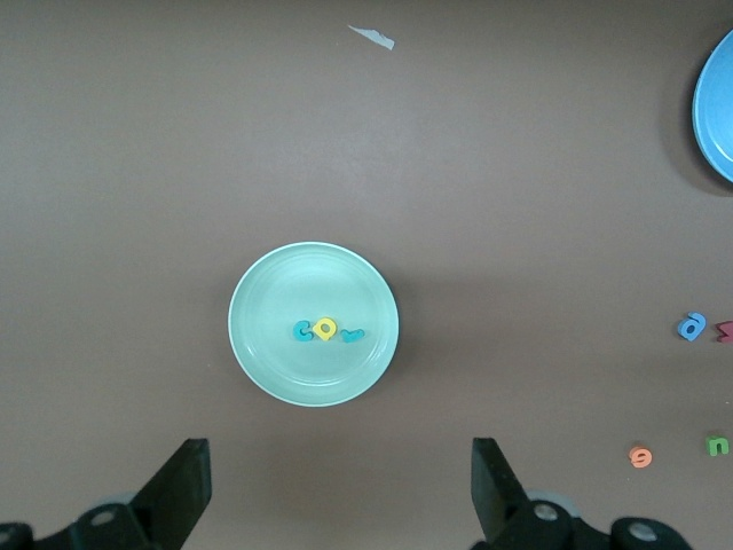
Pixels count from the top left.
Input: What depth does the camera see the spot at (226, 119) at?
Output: 50.4 cm
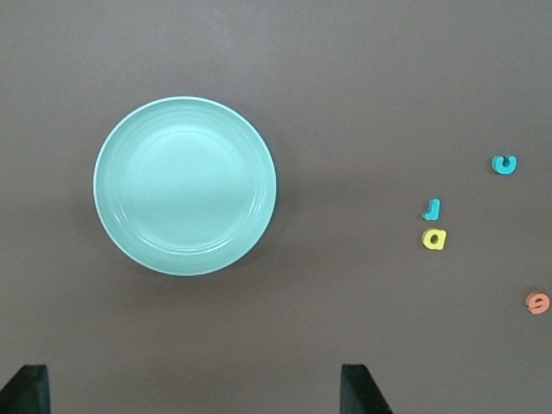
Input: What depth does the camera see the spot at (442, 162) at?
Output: 58.9 cm
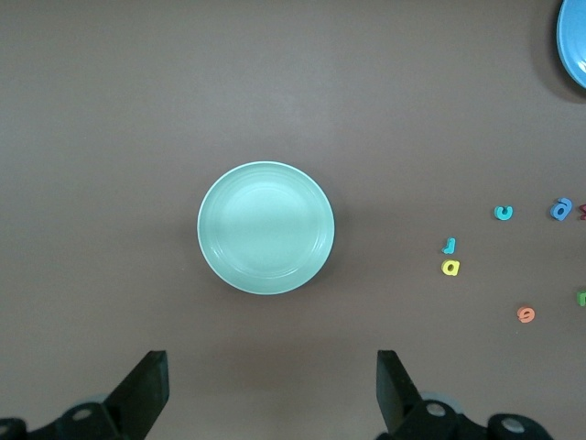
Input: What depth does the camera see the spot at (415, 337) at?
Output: 58.6 cm
